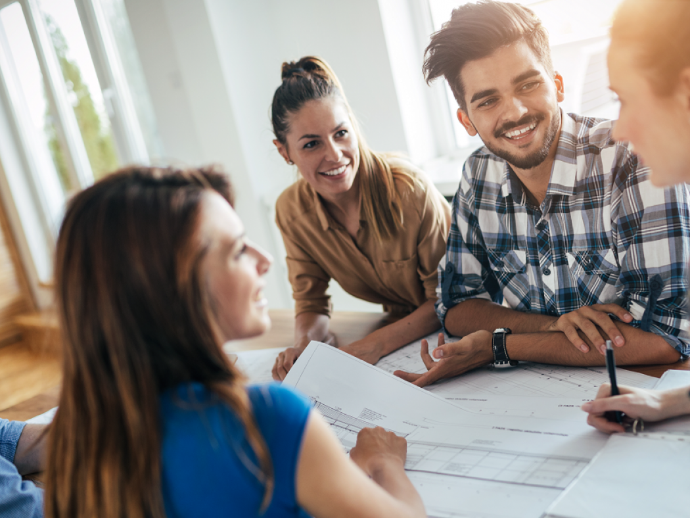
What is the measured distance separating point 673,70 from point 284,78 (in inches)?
45.9

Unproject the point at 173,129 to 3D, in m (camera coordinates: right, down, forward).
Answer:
(-0.90, -0.68, 2.94)

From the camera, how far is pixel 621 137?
0.71m

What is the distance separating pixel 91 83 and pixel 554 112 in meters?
3.17

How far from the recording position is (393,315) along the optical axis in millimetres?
1481

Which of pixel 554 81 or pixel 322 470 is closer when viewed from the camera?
pixel 322 470

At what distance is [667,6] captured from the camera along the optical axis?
60 cm

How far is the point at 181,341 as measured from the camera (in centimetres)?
57

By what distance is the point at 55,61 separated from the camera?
3.59 meters

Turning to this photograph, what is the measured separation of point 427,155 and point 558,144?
136 cm

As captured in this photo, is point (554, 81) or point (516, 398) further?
point (554, 81)

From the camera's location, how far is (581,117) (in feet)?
3.91

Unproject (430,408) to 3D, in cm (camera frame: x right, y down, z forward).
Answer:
(14, 24, 90)

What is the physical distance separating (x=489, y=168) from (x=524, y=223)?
170mm

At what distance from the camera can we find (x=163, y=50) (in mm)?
2766

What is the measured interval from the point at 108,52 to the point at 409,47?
1.93 m

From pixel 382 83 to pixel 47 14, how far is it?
98.1 inches

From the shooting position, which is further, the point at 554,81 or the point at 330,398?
the point at 554,81

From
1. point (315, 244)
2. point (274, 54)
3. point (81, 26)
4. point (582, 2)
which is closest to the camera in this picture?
point (315, 244)

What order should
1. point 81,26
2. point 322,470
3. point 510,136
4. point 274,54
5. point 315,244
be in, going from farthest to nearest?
point 81,26
point 274,54
point 315,244
point 510,136
point 322,470

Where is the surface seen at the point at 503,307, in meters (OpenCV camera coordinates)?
(0.36, 0.11, 1.26)

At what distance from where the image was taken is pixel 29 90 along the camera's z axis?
3.84m

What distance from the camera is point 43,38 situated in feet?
11.7
